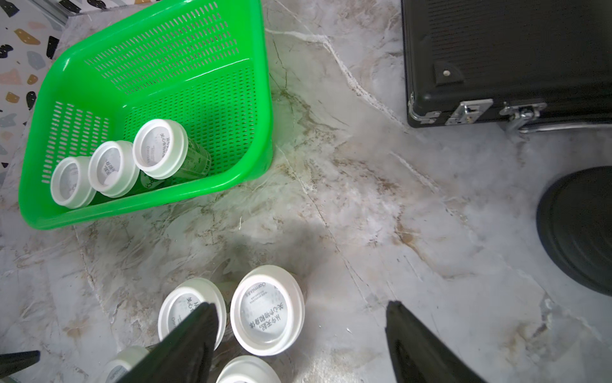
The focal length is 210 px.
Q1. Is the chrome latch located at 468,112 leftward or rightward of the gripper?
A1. right

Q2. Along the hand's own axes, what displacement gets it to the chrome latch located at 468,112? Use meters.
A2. right by 0.165 meters, up by 0.057 meters, forward by 0.162 meters

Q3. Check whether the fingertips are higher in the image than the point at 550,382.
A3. yes

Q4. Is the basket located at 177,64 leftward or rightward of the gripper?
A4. left

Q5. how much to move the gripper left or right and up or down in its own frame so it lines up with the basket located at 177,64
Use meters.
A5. left by 0.212 meters, up by 0.103 meters

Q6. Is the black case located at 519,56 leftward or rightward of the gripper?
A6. right

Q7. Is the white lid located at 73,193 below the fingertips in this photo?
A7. no

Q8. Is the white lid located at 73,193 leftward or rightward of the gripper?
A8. left

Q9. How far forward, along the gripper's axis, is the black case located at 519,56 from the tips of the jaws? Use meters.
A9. approximately 0.165 meters

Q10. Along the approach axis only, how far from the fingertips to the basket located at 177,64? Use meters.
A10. approximately 0.346 meters

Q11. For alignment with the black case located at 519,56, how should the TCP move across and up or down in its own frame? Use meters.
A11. right by 0.198 meters, up by 0.102 meters

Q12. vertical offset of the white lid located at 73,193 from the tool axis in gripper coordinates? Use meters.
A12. down by 0.052 meters

